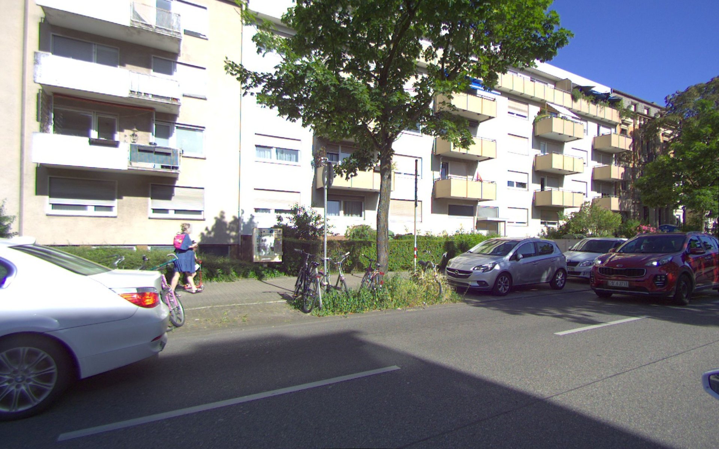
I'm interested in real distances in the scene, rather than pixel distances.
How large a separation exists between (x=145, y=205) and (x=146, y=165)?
2.01 m

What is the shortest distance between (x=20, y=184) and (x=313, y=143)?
488 inches

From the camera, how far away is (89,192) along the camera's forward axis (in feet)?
50.4

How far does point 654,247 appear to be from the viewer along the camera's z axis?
9.04m

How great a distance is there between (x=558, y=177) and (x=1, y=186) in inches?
1373

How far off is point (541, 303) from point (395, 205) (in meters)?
15.4

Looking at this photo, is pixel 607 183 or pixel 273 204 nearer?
pixel 273 204

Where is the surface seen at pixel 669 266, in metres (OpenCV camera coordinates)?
(6.89, 0.85, 8.27)

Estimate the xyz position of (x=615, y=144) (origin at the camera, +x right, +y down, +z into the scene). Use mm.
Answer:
(22621, -7148, 32974)

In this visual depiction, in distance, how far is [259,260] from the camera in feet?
41.9

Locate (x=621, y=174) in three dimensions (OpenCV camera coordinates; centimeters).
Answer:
(2356, -456, 3353)

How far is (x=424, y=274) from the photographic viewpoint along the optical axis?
9154 mm

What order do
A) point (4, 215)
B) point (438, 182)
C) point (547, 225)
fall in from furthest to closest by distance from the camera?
1. point (547, 225)
2. point (438, 182)
3. point (4, 215)

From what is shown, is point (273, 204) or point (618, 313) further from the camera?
point (273, 204)

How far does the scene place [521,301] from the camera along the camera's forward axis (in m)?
8.29

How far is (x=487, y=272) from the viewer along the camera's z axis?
945cm

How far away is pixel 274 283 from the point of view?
9938 mm

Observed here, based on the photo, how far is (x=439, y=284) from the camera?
8869mm

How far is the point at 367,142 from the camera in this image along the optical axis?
972 centimetres

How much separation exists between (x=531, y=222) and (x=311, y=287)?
1045 inches

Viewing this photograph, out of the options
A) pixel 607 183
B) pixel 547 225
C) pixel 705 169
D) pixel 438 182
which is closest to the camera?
pixel 705 169

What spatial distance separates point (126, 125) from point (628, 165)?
129 feet

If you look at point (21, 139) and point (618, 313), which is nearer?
point (618, 313)
